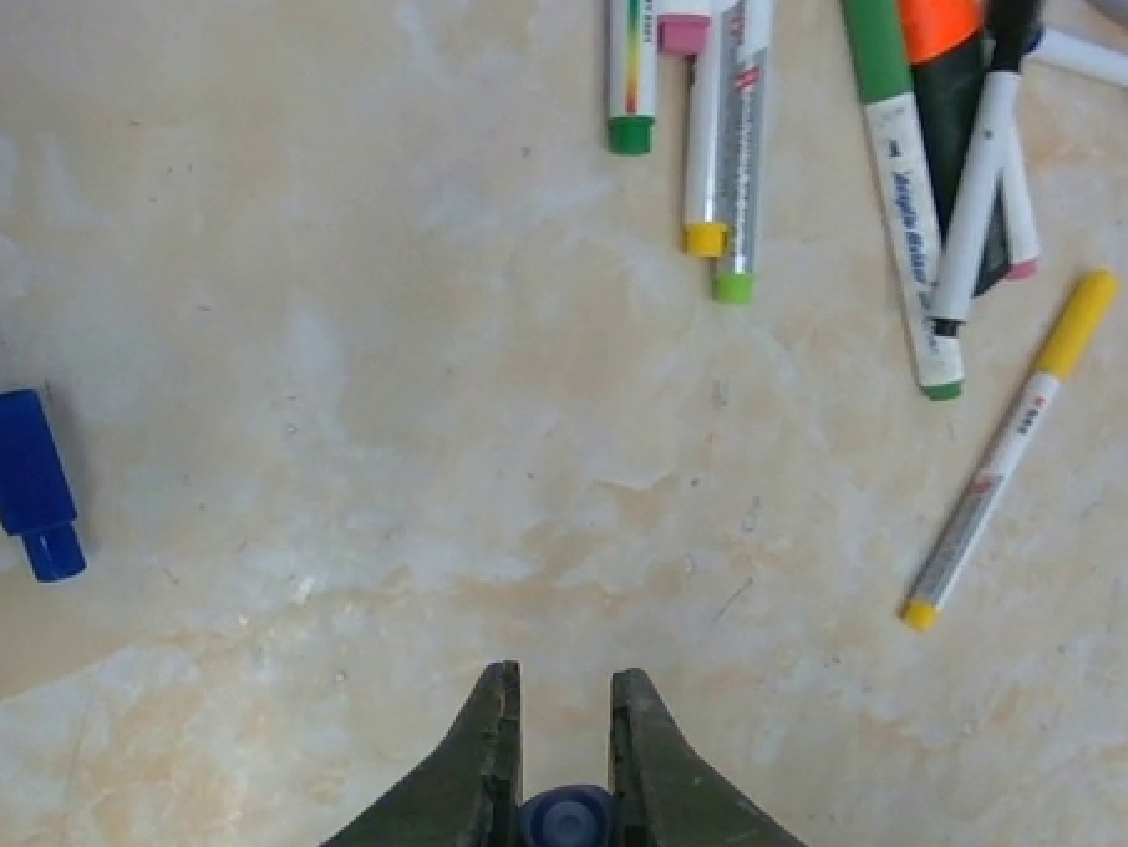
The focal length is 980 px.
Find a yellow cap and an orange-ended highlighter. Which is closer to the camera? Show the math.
Yellow cap: pixel (1089, 305), depth ≈ 33.7 cm
Orange-ended highlighter: pixel (940, 13), depth ≈ 25.4 cm
Compare the depths: 25.4 < 33.7
Closer: orange-ended highlighter
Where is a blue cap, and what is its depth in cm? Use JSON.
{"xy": [11, 432], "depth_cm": 16.2}
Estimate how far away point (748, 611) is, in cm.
29.0
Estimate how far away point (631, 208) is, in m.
0.23
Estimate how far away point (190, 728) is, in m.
0.20
